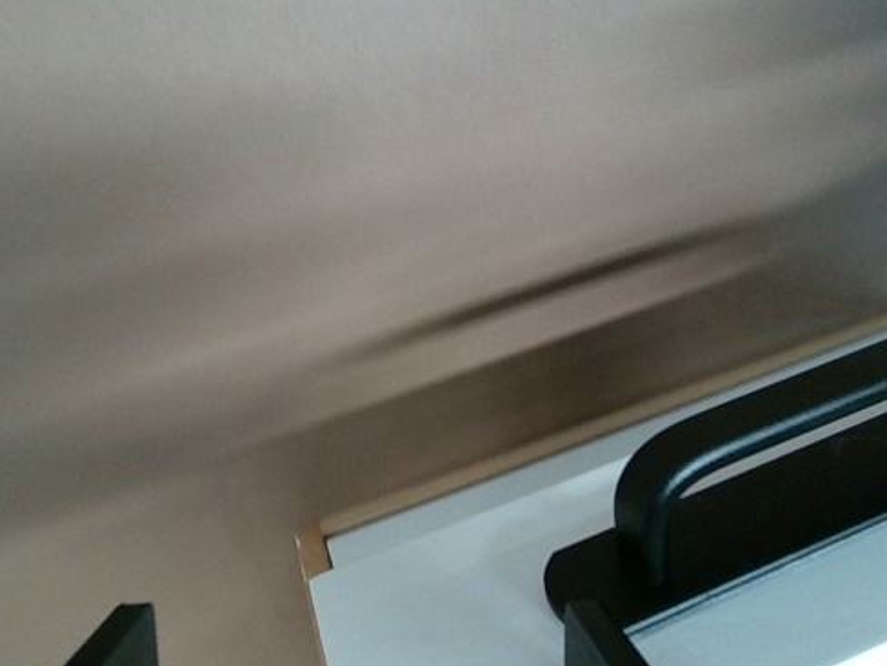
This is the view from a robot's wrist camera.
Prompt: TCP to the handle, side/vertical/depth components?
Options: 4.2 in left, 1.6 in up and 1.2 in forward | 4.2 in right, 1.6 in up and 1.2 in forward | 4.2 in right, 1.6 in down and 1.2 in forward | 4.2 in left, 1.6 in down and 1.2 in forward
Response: 4.2 in right, 1.6 in up and 1.2 in forward

